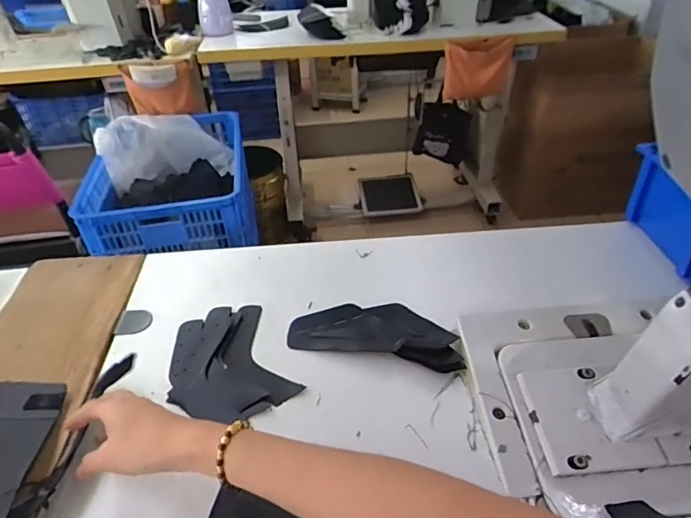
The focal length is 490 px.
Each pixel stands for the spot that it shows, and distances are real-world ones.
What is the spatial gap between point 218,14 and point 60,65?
64.6 centimetres

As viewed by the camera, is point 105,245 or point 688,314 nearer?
point 688,314

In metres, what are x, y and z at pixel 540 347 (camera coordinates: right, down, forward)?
(0.221, 0.100, 0.554)

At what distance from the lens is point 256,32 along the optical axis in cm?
211.4

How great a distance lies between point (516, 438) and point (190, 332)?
38.9 cm

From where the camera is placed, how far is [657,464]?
1.461 feet

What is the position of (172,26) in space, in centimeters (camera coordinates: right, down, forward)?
(-70.3, -94.3, 198.5)

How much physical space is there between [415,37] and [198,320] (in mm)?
1599

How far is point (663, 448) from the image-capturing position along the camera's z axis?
1.479 ft

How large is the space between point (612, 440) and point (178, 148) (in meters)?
1.746

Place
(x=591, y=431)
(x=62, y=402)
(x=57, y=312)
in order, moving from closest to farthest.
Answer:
(x=591, y=431)
(x=62, y=402)
(x=57, y=312)

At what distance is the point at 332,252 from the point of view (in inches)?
29.65

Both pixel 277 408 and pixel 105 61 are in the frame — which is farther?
pixel 105 61

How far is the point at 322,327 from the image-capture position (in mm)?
598

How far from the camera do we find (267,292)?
66.6 centimetres

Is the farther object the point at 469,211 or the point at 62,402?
the point at 469,211

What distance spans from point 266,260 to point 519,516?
0.521 m

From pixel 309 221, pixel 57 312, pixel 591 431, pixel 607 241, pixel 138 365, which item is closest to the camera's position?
pixel 591 431

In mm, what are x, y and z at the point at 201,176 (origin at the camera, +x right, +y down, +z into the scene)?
(-492, -284, 1676)

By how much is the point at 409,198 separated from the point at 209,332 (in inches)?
94.38

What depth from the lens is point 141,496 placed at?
1.471 feet

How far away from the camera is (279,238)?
2.718 m

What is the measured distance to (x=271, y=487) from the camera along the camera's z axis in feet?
1.115
